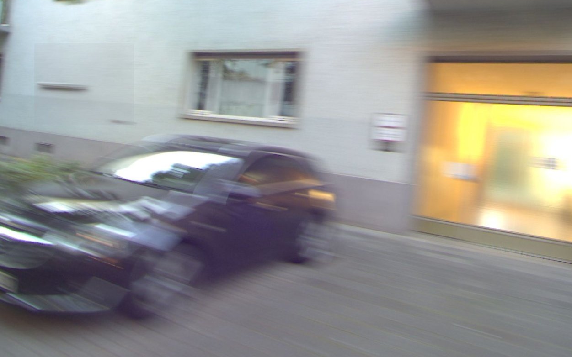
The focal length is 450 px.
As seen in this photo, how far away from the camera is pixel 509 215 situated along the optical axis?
7617mm

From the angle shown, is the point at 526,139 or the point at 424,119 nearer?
the point at 526,139

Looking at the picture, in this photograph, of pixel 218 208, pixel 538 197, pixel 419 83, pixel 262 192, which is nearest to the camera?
pixel 218 208

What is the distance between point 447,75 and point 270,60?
417 centimetres

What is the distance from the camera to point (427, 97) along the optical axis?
824 cm

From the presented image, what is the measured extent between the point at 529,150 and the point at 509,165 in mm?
370

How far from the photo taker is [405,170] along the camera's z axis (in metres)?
8.13

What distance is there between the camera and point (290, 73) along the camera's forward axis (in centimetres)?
1518

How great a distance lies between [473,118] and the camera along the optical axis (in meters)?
7.88

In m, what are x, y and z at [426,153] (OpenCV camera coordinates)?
(2.47, -0.43, 8.05)

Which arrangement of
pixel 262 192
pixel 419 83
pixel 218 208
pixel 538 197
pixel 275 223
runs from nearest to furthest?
pixel 218 208 < pixel 262 192 < pixel 275 223 < pixel 538 197 < pixel 419 83

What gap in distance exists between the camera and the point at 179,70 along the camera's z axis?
35.0ft

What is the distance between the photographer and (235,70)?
10.6m

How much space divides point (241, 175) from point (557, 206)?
16.5ft

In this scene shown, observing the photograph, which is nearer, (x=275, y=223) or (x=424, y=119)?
(x=275, y=223)

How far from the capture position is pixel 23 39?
13.8 meters

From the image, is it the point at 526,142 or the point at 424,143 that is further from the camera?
the point at 424,143

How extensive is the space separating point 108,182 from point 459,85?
1067cm

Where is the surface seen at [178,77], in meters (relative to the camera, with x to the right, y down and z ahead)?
(-2.60, -2.34, 10.67)

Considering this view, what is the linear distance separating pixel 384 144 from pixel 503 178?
6.59ft

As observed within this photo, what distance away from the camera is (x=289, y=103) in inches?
607

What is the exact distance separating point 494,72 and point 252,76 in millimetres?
5472

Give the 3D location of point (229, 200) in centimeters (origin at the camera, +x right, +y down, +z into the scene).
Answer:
(-54, 20, 430)
